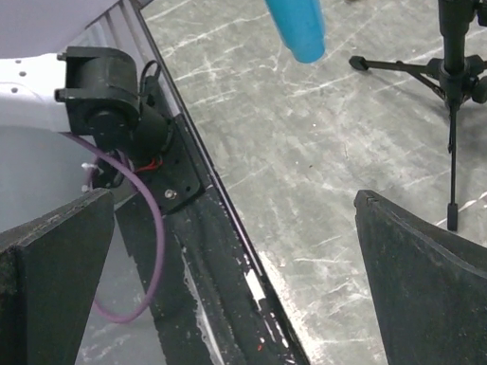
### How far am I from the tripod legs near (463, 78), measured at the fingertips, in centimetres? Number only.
25.2

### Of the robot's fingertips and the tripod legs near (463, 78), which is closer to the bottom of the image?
the robot's fingertips

